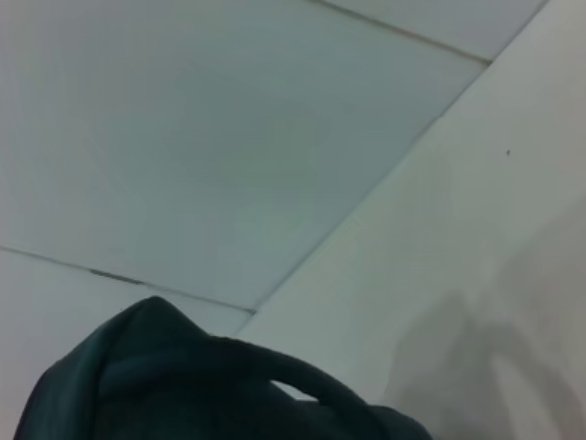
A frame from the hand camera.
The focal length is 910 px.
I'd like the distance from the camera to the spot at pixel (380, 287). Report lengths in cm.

roughly 56.8 cm

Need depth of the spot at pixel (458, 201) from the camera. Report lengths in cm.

roughly 49.8 cm

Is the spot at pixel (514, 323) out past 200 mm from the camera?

yes

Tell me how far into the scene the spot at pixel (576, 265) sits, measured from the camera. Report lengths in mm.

roughly 372 mm

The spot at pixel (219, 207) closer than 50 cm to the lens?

no

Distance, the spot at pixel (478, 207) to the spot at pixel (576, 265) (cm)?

roughly 10.6 cm

